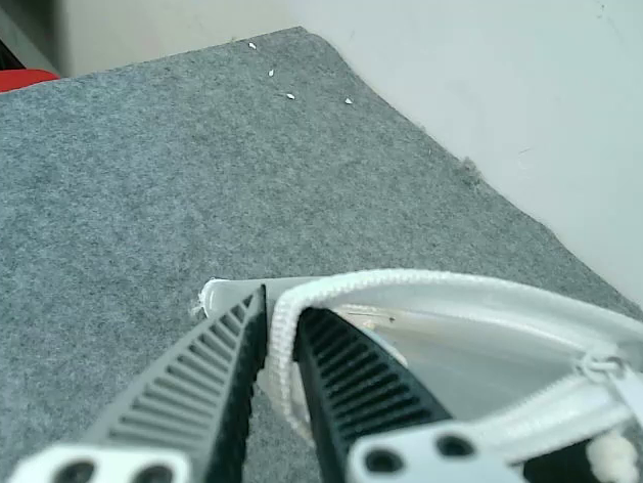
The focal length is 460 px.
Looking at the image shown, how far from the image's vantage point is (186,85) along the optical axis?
0.513m

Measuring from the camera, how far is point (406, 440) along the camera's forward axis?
0.258 feet

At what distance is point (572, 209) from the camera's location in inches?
19.27

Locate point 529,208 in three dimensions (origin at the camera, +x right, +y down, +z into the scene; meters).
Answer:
(0.234, -0.037, 0.522)

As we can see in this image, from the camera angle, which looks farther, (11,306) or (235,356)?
(11,306)

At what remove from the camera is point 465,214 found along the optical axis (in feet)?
1.638

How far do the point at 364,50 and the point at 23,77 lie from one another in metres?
0.856

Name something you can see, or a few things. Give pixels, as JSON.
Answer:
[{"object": "pouch", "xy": [455, 335]}]

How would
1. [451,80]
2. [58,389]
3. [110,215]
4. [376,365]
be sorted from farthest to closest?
[451,80]
[110,215]
[58,389]
[376,365]

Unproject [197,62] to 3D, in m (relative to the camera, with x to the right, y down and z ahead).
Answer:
(-0.145, -0.209, 0.543)

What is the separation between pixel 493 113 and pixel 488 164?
2.25 inches

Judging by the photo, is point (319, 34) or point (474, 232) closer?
point (474, 232)

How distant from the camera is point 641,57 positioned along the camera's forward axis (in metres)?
0.399

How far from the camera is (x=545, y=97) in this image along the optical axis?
472 mm

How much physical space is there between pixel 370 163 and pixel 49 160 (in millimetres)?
312

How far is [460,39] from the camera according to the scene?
1.691 feet

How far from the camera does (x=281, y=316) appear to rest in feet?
0.405

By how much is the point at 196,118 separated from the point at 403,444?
463mm
